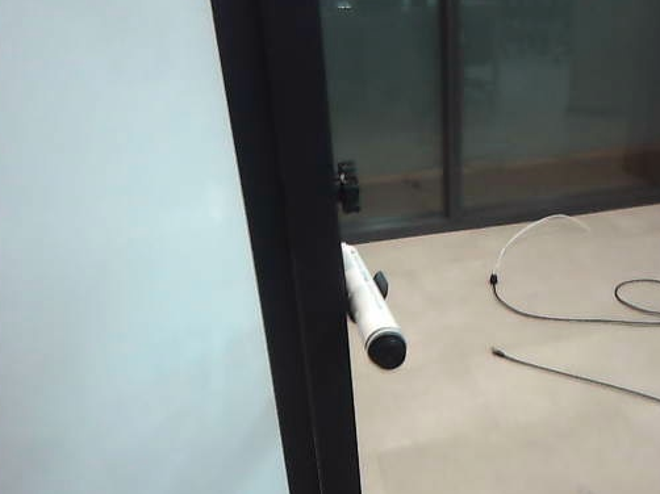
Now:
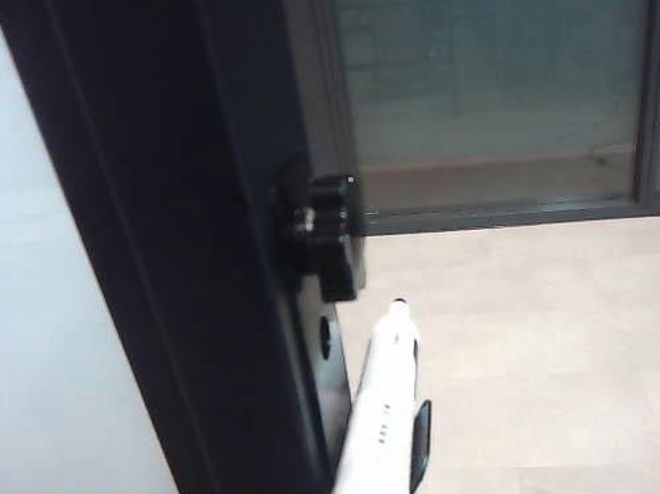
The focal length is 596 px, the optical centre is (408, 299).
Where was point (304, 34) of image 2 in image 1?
hidden
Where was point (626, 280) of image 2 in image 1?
[447, 285]
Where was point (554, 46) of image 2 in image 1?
[365, 83]
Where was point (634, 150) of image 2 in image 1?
[442, 174]
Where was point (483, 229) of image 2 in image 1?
hidden
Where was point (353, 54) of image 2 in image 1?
hidden
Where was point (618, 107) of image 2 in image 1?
[425, 136]
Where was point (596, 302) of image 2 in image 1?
[425, 306]
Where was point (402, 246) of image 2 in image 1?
hidden
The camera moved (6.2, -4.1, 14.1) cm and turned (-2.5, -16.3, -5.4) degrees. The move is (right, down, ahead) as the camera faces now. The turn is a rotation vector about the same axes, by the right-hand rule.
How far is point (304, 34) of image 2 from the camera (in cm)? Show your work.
Match in image 1: hidden, so can't triangulate
Estimated depth ≈ 191.0 cm
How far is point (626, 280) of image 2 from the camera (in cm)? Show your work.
Match in image 1: (447, 285)
Lens distortion: small
Corrected for the turn = (447, 285) rotated by (2.5, 16.3, 5.4) degrees = (628, 269)
Disparity in y = 269 - 280 = -11 px
Pixels from centre = 269 - 299 = -30 px
Depth = (focal length * move down - pixels from centre * move ahead) / disparity = (596 * (-4.1) - (-30) * 14.1) / (-11) = (-2443.6 - (-423)) / (-11) = -2020.6 / (-11) = 183.7 cm
